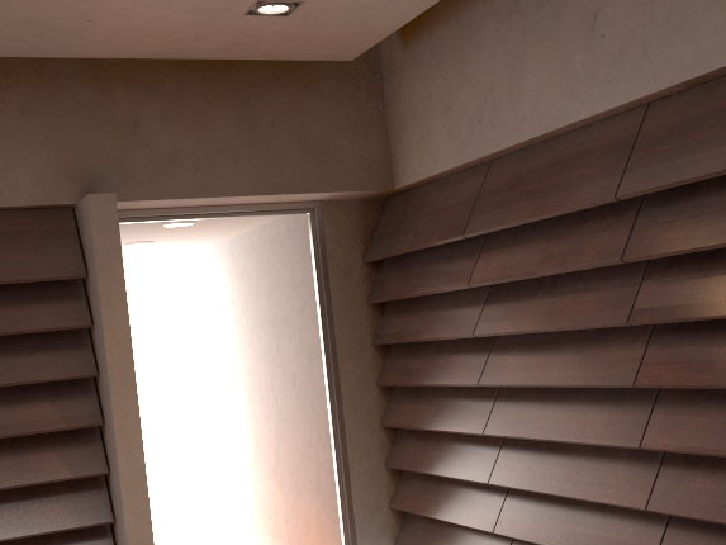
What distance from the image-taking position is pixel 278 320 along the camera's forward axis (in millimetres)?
5028

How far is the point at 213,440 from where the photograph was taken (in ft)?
16.0

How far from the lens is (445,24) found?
4448 mm

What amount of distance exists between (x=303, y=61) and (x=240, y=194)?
65cm

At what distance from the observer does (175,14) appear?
12.6ft

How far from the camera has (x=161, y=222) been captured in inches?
192

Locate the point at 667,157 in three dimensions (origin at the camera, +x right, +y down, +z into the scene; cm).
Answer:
(87, -33, 321)

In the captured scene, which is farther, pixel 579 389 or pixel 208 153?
pixel 208 153

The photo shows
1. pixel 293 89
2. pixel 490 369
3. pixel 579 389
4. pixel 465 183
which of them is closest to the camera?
pixel 579 389

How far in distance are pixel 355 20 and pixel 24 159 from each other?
54.2 inches

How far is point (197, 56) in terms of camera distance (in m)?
4.40

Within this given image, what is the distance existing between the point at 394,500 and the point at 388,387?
1.70 feet

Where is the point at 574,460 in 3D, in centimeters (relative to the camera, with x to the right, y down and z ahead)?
(72, 64, 377)

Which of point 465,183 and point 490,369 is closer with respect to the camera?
point 490,369

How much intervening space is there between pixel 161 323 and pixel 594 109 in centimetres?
215

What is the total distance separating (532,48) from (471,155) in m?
0.57

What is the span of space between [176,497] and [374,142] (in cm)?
175

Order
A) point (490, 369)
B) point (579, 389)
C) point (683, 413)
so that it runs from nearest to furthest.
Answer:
point (683, 413) → point (579, 389) → point (490, 369)

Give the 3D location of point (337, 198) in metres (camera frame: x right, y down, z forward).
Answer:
(-0.11, -0.33, 5.10)

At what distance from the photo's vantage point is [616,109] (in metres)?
3.52

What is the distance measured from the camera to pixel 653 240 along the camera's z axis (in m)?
3.25

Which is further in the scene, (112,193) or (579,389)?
(112,193)

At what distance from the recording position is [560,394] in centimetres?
387
